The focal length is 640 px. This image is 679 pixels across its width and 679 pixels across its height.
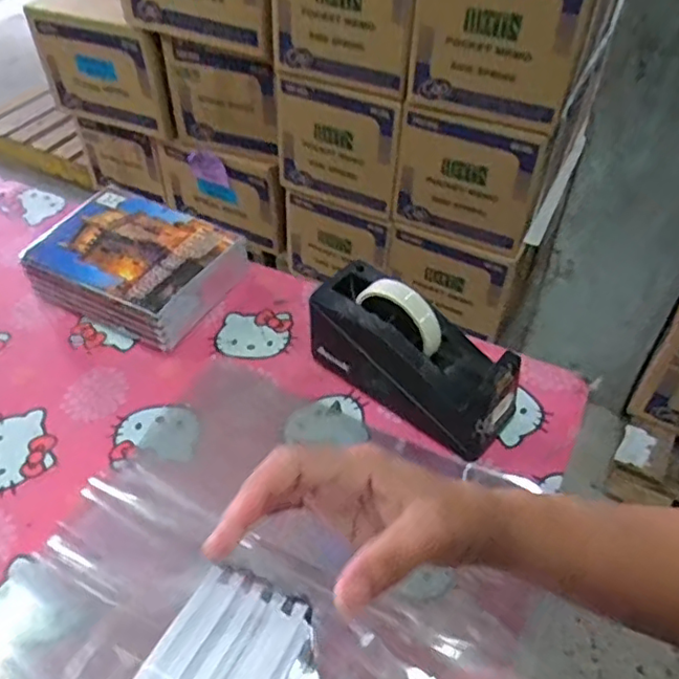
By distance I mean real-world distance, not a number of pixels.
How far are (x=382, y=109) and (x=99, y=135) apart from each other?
1023mm

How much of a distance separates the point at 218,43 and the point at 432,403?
125.7 centimetres

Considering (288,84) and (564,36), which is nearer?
(564,36)

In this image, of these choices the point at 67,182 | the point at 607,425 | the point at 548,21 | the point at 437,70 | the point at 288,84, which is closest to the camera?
the point at 548,21

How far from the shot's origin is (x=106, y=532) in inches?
20.64

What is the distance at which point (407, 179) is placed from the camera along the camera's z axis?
1.427m

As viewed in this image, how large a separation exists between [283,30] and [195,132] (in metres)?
0.501

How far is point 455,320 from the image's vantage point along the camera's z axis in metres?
1.675

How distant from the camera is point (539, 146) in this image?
1246 mm

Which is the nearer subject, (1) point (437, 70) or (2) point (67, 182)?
(1) point (437, 70)

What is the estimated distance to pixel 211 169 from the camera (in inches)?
71.34

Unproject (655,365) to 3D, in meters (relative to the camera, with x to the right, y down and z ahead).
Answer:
(0.676, 0.055, 1.364)

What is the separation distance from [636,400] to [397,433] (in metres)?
1.036

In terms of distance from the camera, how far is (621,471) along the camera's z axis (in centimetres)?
139.4

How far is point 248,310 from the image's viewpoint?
0.727 m

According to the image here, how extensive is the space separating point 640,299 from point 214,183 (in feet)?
3.829

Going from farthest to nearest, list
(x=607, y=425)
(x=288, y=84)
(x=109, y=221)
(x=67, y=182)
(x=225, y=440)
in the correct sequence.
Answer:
(x=67, y=182) > (x=607, y=425) > (x=288, y=84) > (x=109, y=221) > (x=225, y=440)

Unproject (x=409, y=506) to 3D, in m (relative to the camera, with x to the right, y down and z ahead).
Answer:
(0.032, 0.077, 0.292)

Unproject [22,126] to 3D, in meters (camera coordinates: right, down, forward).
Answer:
(-1.159, -0.780, 2.332)

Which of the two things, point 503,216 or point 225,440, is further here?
point 503,216

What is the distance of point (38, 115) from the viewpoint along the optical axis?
230.3cm

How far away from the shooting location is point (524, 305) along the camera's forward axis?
1.620 meters

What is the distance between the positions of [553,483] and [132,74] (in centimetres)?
157.4
